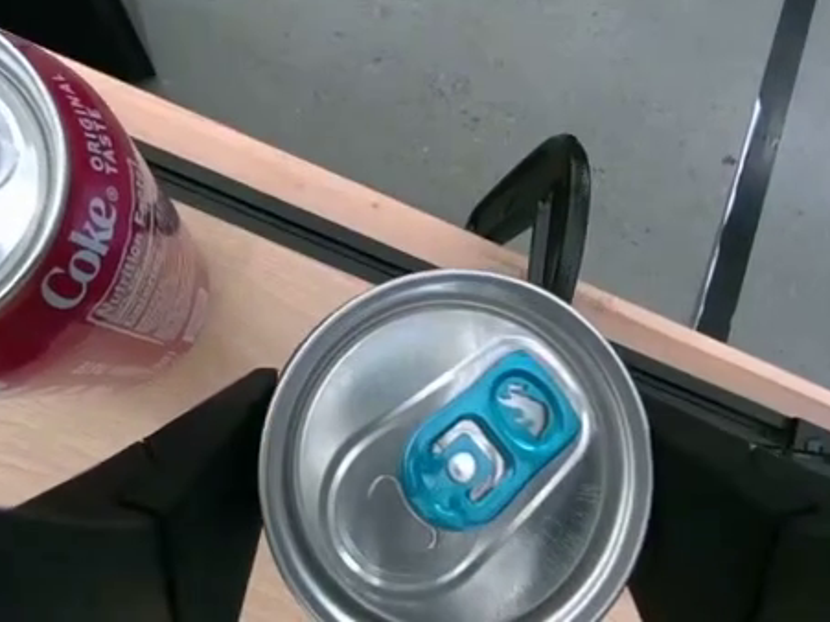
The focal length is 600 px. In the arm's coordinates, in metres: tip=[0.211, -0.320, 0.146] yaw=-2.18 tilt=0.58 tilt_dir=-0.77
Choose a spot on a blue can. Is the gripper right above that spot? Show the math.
Blue can: at (459, 455)
Going straight down, the gripper lands at: (432, 396)
Gap right in the picture ≈ -0.004 m
Gap up in the picture ≈ -0.009 m
Picture right, in the arm's axes = (cos(yaw), sin(yaw)) = (cos(-2.18), sin(-2.18)) = (-0.572, -0.820)
Picture up, in the arm's axes = (-sin(yaw), cos(yaw)) = (0.820, -0.572)
Move = gap right × picture right + gap up × picture up = -0.004 × (-0.572, -0.820) + (-0.009) × (0.820, -0.572) = (-0.005, 0.008) m
New position = tip + move = (0.211, -0.320) + (-0.005, 0.008) = (0.206, -0.312) m
Distance to move = √((-0.005)² + 0.008²) = 0.009 m
Lined up (within 0.02 m)? 0.009 < 0.02, so yes
